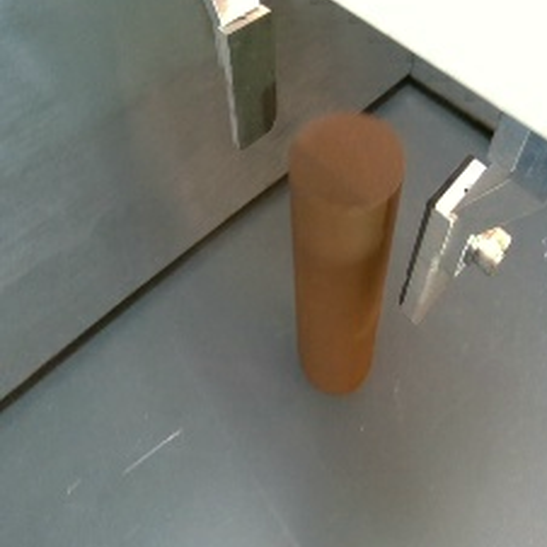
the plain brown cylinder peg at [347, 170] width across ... 3.6 cm
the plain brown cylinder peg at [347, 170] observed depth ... 12.8 cm
